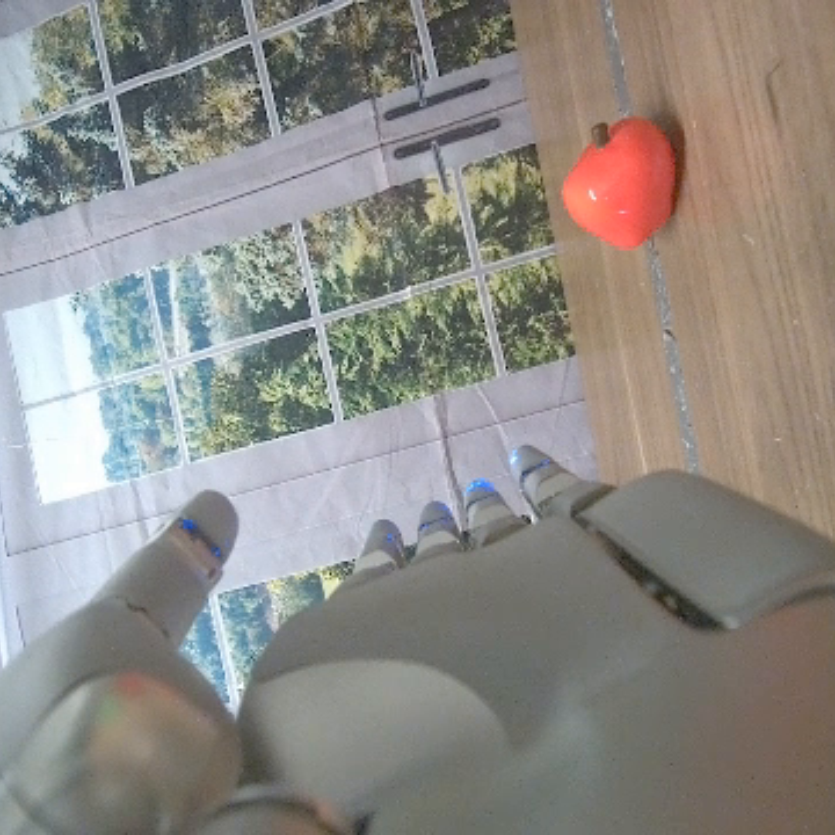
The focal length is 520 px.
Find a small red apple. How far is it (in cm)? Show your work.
Pixel: (618, 184)
Edge pixels: (581, 156), (670, 205)
Size in pixels = √((670 − 581)² + (205 − 156)²) = 102 px
Real size ≈ 5.4 cm
Distance from the camera = focal length × real size / size in pixels = 520 × 5.4 / 102 = 27.5 cm
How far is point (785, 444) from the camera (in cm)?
22.8
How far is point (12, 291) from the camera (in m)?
0.661
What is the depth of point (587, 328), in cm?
51.0
